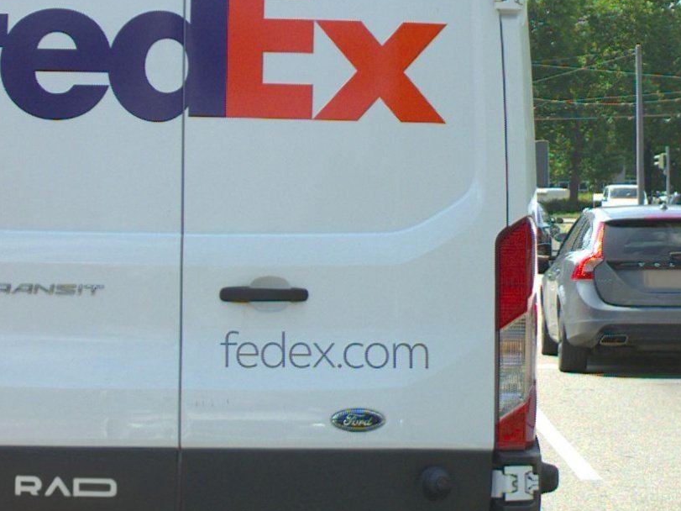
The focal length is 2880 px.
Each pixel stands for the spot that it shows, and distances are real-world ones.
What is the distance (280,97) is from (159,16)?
0.38 meters

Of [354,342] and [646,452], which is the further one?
[646,452]

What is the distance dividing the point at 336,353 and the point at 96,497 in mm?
744

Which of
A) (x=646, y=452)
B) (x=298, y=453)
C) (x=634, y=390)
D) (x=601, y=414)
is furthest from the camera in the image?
(x=634, y=390)

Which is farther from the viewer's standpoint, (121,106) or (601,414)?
(601,414)

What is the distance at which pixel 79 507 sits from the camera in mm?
7663

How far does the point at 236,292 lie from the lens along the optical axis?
757 cm

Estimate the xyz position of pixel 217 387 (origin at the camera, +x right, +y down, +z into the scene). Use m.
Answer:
(-0.32, 0.34, 7.55)

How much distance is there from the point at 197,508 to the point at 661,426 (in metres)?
11.9

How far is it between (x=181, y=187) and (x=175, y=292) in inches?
11.0

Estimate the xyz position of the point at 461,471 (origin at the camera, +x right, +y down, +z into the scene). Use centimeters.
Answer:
(32, 57, 760)

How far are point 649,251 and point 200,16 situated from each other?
16.9 m

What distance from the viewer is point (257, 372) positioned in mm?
7580

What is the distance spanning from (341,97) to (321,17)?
0.22 m

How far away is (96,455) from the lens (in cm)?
755

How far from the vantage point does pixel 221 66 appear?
7598mm

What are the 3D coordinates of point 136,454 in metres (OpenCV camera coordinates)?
(-0.54, 0.52, 7.55)

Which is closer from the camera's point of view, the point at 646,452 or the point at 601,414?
the point at 646,452

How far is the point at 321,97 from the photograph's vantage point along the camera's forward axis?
300 inches

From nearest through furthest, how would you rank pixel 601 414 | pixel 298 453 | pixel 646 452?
pixel 298 453 → pixel 646 452 → pixel 601 414

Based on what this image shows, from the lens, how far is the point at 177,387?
7.56m

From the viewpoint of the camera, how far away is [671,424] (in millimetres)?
19309

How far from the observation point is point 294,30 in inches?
301
